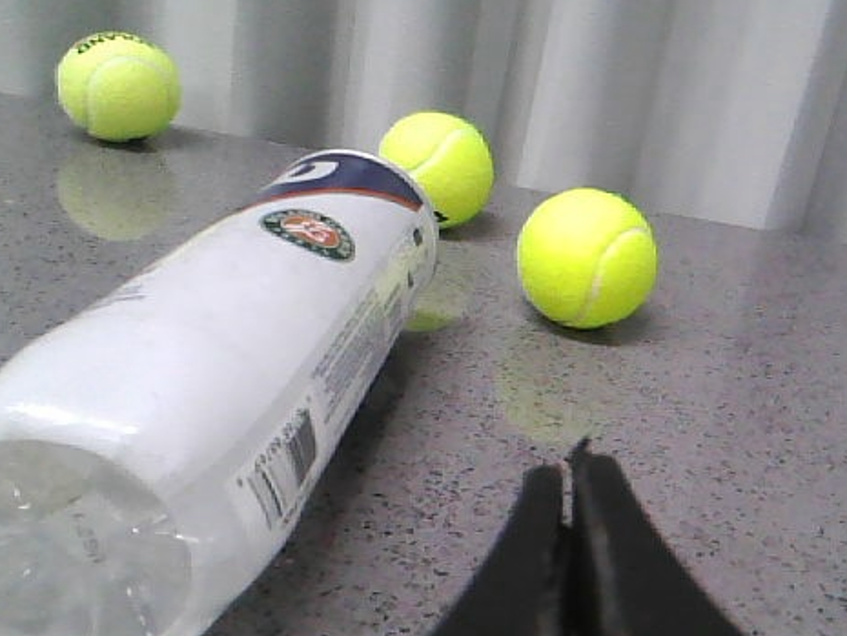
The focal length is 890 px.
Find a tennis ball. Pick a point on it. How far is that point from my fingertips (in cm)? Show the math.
Where the fingertips would meet: at (580, 529), depth ~ 11.7 cm
Tennis ball: at (119, 90), depth ~ 53.8 cm
Ahead = object depth - fingertip depth = 53.8 - 11.7 = 42.1 cm
Right of the fingertips ~ -26.4 cm
Down from the fingertips ~ -14.7 cm
Total distance = sqrt(ahead**2 + right**2 + down**2) = sqrt(42.1**2 + (-26.4)**2 + (-14.7)**2) = 51.8 cm
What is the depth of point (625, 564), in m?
0.086
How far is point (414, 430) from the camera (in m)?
0.323
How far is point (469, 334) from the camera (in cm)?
40.7
